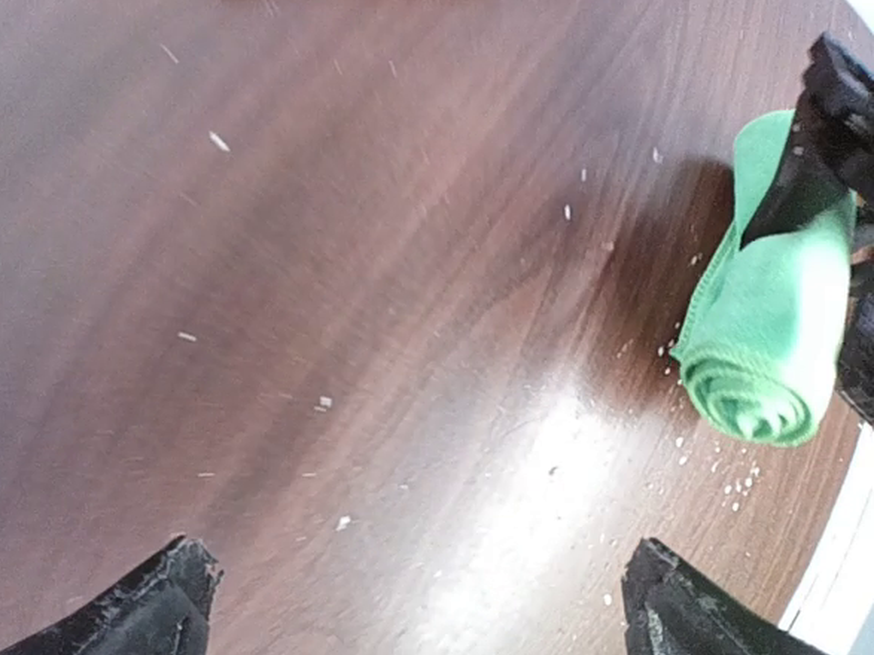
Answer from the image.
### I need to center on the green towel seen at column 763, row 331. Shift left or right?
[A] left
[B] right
B

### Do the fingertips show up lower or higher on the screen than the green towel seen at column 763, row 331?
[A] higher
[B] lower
B

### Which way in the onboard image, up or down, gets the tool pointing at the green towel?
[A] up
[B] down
A

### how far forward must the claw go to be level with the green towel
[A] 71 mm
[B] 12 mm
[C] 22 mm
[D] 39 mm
A

